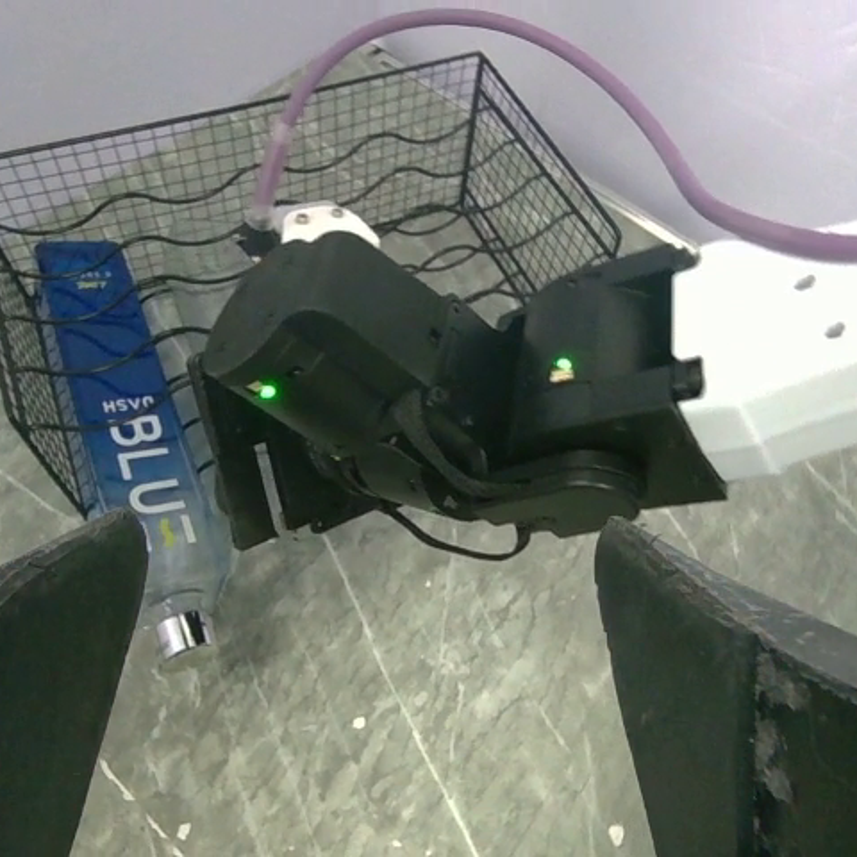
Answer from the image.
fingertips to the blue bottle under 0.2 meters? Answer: No
